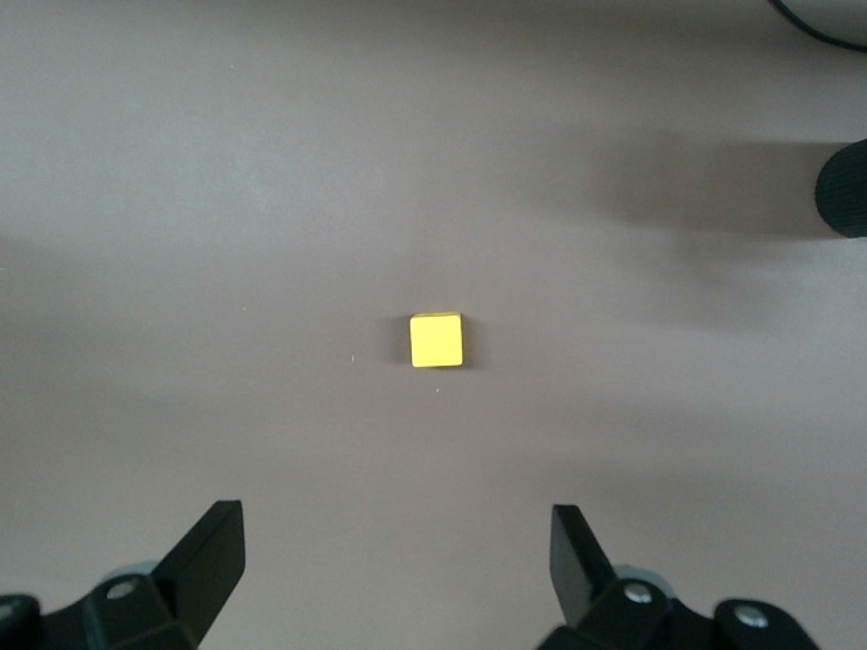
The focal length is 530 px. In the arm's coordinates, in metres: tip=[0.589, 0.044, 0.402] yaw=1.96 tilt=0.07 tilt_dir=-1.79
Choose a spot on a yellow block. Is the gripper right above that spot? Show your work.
Yellow block: at (435, 332)
Spot straight below the gripper: (443, 360)
Error right in the image ~ -0.007 m
Error up in the image ~ 0.027 m
Image right, in the arm's axes = (cos(yaw), sin(yaw)) = (cos(1.96), sin(1.96)) = (-0.379, 0.925)
Image up, in the arm's axes = (-sin(yaw), cos(yaw)) = (-0.925, -0.379)
Move = error right * image right + error up * image up = -0.007 * (-0.379, 0.925) + 0.027 * (-0.925, -0.379) = (-0.022, -0.017) m
Goal = tip + move = (0.589, 0.044) + (-0.022, -0.017) = (0.567, 0.027) m
Distance to move = sqrt((-0.022)**2 + (-0.017)**2) = 0.028 m
Lined up (within 0.02 m)? 0.028 >= 0.02, so no
